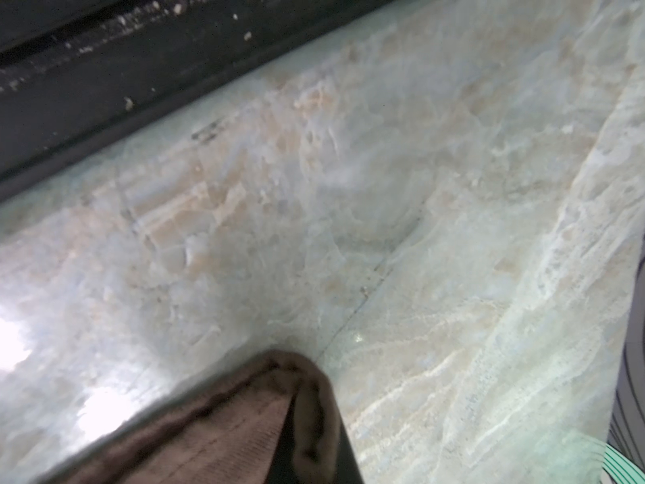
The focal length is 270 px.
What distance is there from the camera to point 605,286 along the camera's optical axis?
0.16 metres

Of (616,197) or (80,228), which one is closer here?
(80,228)

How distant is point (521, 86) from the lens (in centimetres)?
9.4

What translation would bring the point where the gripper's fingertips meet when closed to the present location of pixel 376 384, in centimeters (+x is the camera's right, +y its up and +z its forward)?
(2.8, -0.2, 1.9)

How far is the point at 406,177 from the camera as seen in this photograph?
0.09 metres

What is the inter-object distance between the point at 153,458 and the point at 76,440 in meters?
0.02

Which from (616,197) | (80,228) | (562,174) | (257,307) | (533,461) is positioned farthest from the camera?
(533,461)

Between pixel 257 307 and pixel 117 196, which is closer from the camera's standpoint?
pixel 117 196

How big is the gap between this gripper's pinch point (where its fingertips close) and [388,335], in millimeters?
38

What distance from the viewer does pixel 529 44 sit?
9.0cm

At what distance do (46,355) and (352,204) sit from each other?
0.09 m

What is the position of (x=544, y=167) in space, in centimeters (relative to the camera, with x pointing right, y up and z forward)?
(8.6, 2.7, 11.1)

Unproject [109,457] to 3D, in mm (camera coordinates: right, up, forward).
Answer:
(-61, -58, 73)

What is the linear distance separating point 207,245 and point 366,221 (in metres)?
0.05

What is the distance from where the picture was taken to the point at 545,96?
100 mm

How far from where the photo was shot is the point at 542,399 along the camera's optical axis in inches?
7.06

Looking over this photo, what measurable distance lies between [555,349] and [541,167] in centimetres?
11.3

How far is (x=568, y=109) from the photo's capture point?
0.11 metres

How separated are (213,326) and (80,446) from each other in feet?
0.15

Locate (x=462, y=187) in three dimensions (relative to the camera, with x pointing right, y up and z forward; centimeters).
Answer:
(4.8, 1.7, 9.7)

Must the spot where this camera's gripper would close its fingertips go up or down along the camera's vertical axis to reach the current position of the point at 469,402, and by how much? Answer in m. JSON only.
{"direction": "down", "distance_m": 0.026}

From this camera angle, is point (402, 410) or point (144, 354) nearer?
point (144, 354)

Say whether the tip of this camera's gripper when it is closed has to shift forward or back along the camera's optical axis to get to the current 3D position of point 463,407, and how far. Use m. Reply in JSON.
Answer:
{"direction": "forward", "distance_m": 0.051}

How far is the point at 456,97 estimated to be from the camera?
8.5 centimetres

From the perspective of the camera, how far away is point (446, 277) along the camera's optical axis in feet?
0.35

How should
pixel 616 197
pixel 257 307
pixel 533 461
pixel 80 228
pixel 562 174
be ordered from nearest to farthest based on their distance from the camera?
pixel 80 228 < pixel 257 307 < pixel 562 174 < pixel 616 197 < pixel 533 461

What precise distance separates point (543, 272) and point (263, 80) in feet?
0.48
